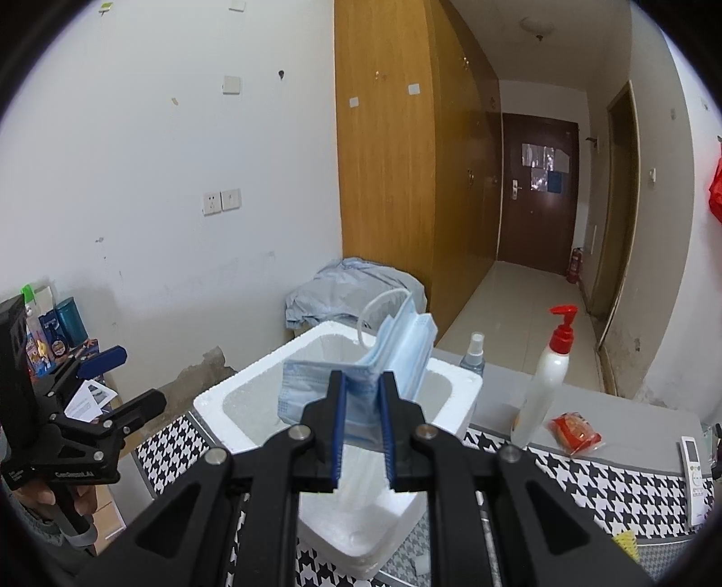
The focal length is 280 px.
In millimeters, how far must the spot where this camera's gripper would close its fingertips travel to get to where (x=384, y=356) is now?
16

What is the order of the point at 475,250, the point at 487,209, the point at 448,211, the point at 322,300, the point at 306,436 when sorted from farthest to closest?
the point at 487,209 > the point at 475,250 > the point at 448,211 > the point at 322,300 > the point at 306,436

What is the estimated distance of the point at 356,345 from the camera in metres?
0.27

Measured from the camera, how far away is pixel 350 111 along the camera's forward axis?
1.26 metres

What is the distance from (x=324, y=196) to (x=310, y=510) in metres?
1.52

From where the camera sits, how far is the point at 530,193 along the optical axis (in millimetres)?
2819

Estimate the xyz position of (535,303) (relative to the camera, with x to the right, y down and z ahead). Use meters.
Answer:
(1.673, -0.035, 2.283)

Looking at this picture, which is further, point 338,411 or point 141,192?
point 141,192

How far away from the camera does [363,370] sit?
118 mm

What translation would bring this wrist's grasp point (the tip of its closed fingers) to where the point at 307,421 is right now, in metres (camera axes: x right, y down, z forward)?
(-0.019, 0.001, -0.045)

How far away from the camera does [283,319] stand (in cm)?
142.5

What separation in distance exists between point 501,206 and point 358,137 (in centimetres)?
265.3

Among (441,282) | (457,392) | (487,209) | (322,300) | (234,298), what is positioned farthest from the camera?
(487,209)

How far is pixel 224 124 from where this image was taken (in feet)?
2.77

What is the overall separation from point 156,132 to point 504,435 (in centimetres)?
126.8

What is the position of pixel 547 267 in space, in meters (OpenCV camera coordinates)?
(2.471, -0.527, 3.043)

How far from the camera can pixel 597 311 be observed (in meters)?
1.94

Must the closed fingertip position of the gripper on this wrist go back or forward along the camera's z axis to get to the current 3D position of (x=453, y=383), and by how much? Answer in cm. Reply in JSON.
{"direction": "forward", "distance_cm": 7.9}

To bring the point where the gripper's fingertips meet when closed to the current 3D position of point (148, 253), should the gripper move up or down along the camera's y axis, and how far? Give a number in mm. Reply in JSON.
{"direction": "up", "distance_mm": 232}

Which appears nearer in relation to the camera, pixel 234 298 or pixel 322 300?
pixel 234 298

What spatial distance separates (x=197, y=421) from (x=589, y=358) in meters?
2.24

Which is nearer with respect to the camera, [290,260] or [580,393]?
[580,393]

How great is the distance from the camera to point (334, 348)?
0.29 meters

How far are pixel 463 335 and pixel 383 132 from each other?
1.44 meters

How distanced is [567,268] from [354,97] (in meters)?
3.28

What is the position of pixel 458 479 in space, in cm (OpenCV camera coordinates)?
(2.3, 4.1, 5.4)

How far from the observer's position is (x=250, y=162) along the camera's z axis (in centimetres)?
101.4
